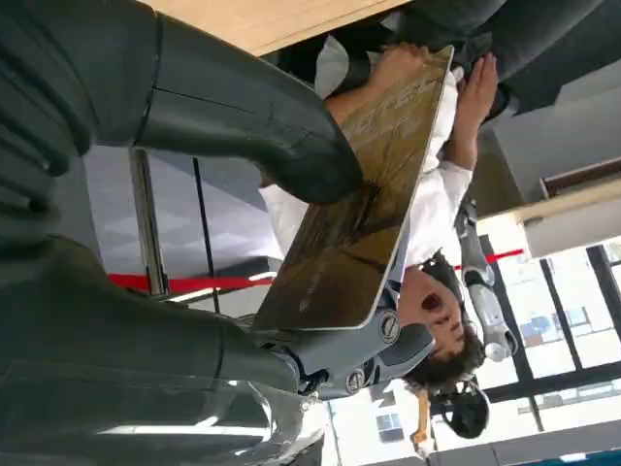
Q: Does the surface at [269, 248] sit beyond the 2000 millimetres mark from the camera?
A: yes
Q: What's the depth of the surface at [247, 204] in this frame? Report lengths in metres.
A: approximately 3.618 metres
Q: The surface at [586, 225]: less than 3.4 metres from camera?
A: yes
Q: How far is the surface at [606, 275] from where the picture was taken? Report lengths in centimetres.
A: approximately 478.0 centimetres
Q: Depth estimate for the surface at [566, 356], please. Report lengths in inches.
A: approximately 188.8 inches
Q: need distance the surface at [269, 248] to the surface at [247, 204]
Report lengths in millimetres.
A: approximately 1626 millimetres
